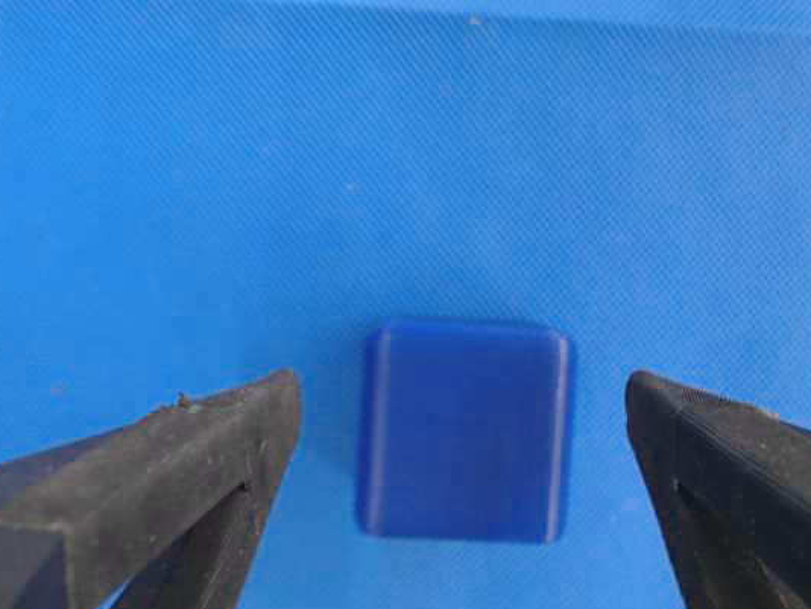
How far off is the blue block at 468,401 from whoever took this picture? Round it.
7 in

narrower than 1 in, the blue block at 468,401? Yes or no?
no

